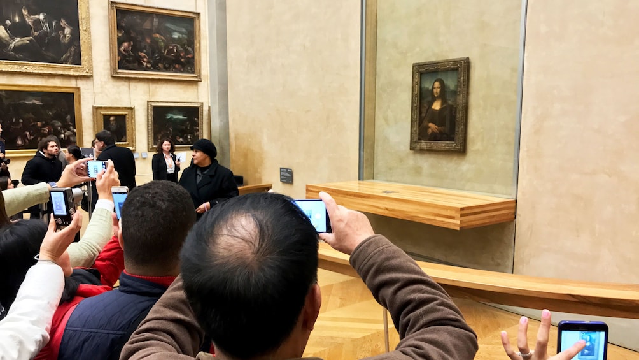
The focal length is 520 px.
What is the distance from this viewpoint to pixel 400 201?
6.28 meters

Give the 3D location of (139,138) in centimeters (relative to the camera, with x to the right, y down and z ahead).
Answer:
(-489, -112, 1401)

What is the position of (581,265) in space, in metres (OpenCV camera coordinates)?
(2.72, 0.89, 5.37)

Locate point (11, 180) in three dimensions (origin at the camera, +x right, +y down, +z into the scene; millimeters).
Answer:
(-6033, 12, 10133)

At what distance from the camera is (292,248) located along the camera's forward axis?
1.06m

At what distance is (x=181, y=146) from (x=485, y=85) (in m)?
10.1

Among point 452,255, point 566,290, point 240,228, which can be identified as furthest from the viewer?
point 452,255

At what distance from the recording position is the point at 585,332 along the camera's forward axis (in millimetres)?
1935

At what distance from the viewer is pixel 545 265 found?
5691 mm

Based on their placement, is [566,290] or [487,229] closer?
[566,290]

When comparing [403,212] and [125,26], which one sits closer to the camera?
[403,212]

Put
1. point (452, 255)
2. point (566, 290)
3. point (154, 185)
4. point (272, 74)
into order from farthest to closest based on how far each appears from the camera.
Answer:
point (272, 74) > point (452, 255) > point (566, 290) > point (154, 185)

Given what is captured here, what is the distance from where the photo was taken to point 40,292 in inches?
70.0

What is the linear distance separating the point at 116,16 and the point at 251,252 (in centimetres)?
1403

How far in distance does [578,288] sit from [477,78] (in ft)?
13.4

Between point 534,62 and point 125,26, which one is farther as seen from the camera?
point 125,26

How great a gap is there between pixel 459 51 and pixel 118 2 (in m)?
10.0

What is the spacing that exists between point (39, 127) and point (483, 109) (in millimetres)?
10930

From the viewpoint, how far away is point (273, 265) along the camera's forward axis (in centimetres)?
103

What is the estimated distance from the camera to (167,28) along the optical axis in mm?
14195

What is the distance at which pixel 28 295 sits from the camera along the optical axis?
175cm

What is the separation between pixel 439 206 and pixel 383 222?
2090 millimetres

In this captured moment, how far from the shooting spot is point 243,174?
10773 mm
